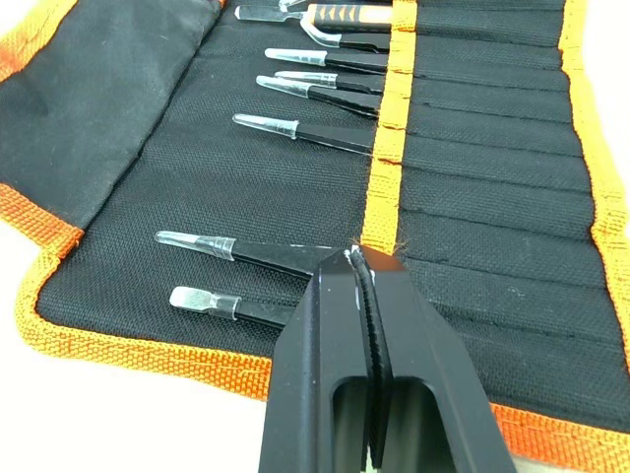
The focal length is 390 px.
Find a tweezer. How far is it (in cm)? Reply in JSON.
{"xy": [355, 140], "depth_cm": 13.0}
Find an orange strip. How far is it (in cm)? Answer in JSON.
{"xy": [31, 34], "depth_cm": 16.0}
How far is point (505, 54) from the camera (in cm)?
15.2
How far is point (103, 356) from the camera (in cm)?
9.8
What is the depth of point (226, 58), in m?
0.16
